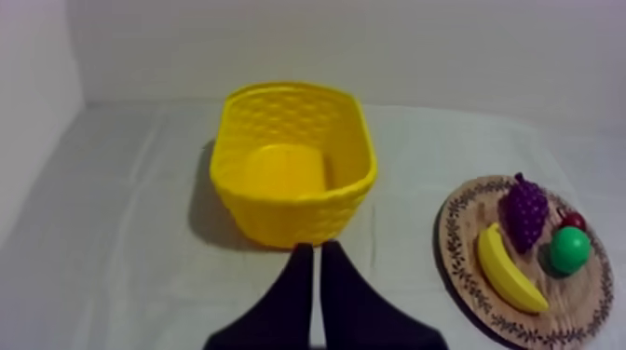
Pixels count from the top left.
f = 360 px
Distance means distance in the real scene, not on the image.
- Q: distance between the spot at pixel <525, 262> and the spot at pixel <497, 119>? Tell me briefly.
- ~0.394 m
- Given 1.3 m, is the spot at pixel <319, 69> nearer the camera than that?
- Yes.
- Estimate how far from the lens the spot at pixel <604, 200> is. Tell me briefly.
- I'd estimate 0.569 m.
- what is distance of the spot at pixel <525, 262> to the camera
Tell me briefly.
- It's 0.455 m away.
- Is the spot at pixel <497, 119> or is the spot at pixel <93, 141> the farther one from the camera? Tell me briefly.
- The spot at pixel <497, 119> is further away.
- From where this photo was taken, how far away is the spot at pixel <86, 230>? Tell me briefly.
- 0.443 m.
